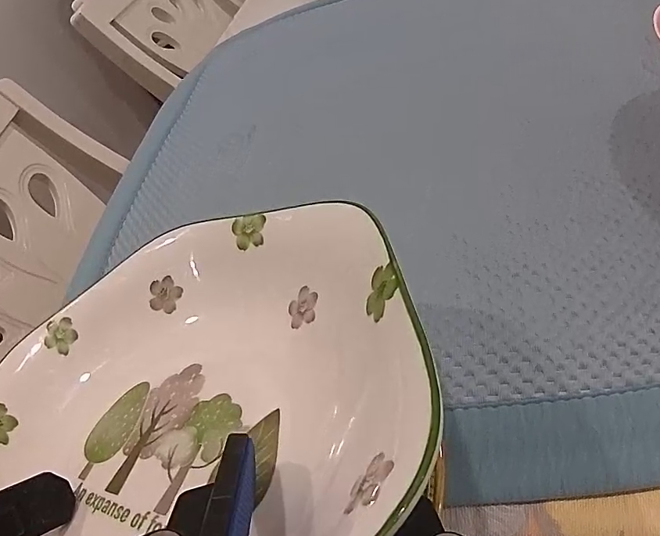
Which of the point at (379,415) and the point at (182,277) is at the front, depth-wise?
=> That's the point at (379,415).
Which of the point at (111,233) and the point at (295,66) is at the front, depth-wise?
=> That's the point at (111,233).
Which of the point at (603,388) and the point at (349,174) is at the front, depth-wise?
=> That's the point at (603,388).
how far is the point at (182,277) from the point at (349,174) in real life
=> 11.8 centimeters
Depth estimate for the point at (617,338), please.
=> I'd say 15.6 centimeters.
Can you measure the point at (603,388) to the point at (111,233)?
=> ~32.1 centimeters
